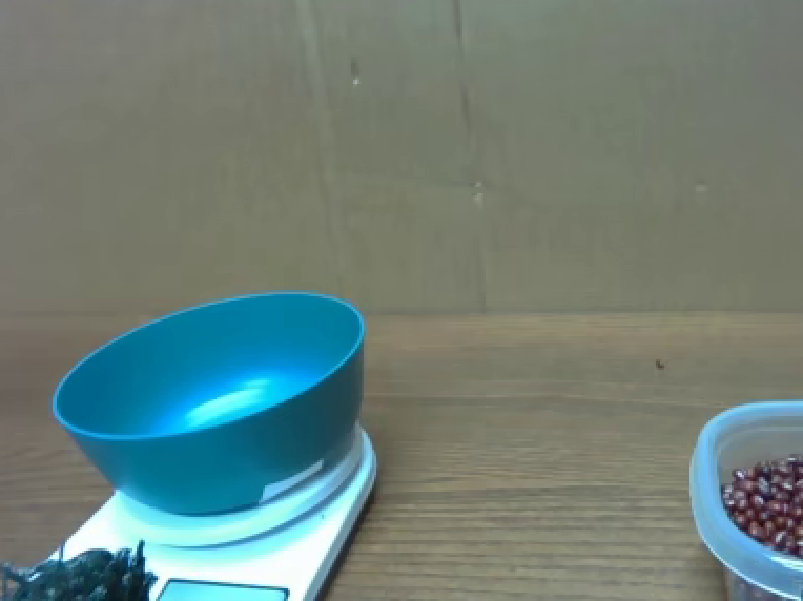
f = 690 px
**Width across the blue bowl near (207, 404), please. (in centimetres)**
That'd be about 13.9 centimetres.

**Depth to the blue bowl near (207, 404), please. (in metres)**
0.441 metres from the camera.

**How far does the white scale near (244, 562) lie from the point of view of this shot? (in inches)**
About 13.4 inches from the camera.

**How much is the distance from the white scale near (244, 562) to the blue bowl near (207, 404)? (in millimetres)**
Around 135 millimetres, point to point.

